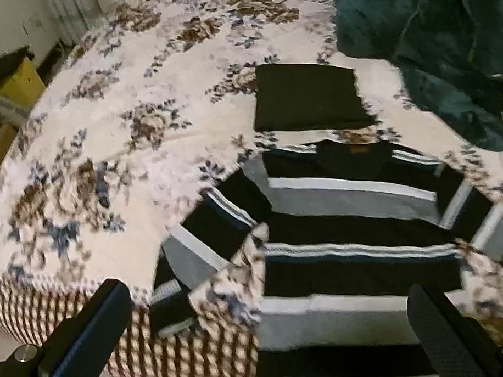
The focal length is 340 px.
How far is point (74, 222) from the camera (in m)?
0.77
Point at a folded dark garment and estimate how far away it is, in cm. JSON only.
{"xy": [309, 98], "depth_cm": 91.4}
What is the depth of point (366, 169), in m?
0.80
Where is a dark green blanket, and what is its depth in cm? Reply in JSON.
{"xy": [452, 29], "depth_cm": 87.3}
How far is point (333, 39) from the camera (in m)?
1.09
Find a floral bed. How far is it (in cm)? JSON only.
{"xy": [156, 95], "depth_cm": 99.3}
